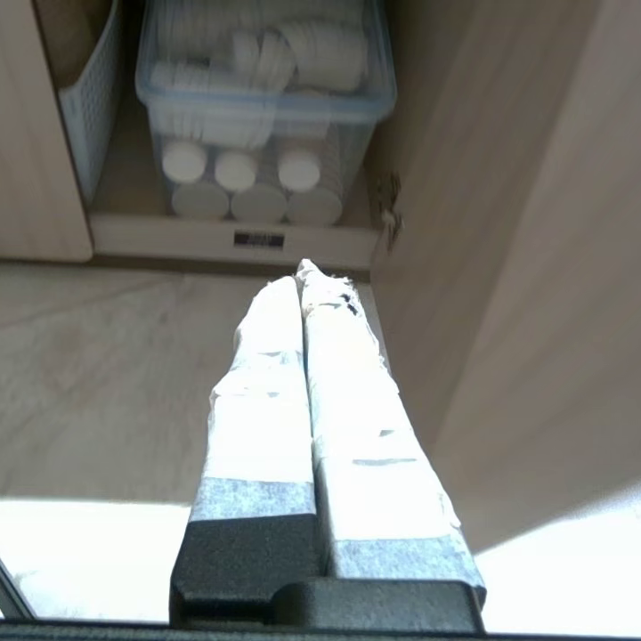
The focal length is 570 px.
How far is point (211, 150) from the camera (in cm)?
73.9
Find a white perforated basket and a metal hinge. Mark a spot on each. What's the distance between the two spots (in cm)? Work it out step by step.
White perforated basket: at (91, 99), depth ≈ 73.6 cm
Metal hinge: at (387, 185), depth ≈ 76.7 cm
Offset in the image plane ≈ 40.4 cm
Depth offset = 76.7 - 73.6 = 3.1 cm
Distance = √(offset in the image plane² + depth offset²) = √(40.4² + 3.1²) = 40.5 cm
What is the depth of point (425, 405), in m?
0.65
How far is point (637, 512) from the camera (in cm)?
74.7
